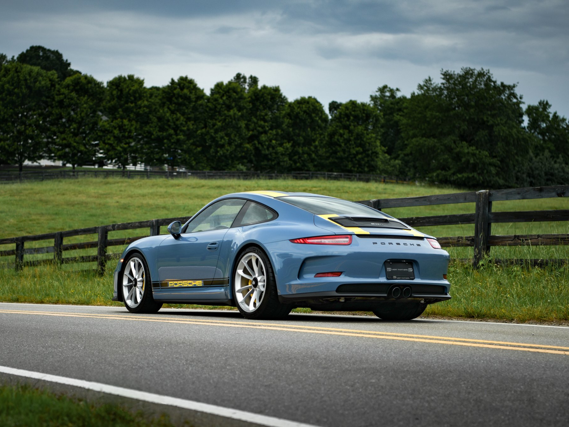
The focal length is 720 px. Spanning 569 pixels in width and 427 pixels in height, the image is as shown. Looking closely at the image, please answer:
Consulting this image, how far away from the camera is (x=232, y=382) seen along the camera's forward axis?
14.8 ft

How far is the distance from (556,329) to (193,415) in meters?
4.61

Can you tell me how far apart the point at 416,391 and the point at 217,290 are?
4264mm

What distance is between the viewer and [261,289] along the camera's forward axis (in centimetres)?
753

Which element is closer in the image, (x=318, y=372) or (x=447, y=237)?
(x=318, y=372)

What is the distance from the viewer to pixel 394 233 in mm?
7515

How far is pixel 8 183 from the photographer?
207 feet

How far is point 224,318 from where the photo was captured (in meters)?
8.25

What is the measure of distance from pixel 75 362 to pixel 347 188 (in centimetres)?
5674

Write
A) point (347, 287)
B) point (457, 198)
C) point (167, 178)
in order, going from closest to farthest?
point (347, 287) < point (457, 198) < point (167, 178)

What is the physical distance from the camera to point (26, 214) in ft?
138

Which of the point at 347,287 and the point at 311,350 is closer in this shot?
the point at 311,350

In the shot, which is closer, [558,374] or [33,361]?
[558,374]

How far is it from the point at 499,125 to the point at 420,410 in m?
79.7

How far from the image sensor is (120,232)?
121 ft

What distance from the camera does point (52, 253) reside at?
3130cm

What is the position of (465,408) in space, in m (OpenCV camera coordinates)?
(0.95, 1.02, 3.79)

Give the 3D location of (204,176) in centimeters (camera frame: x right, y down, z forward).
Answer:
(-802, -374, 7211)

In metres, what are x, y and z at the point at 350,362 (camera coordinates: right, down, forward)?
(0.46, 1.04, 5.08)

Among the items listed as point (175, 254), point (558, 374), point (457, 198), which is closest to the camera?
point (558, 374)

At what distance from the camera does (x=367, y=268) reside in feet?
23.4

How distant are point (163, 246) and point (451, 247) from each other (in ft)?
19.8

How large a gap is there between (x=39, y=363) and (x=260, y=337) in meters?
1.86
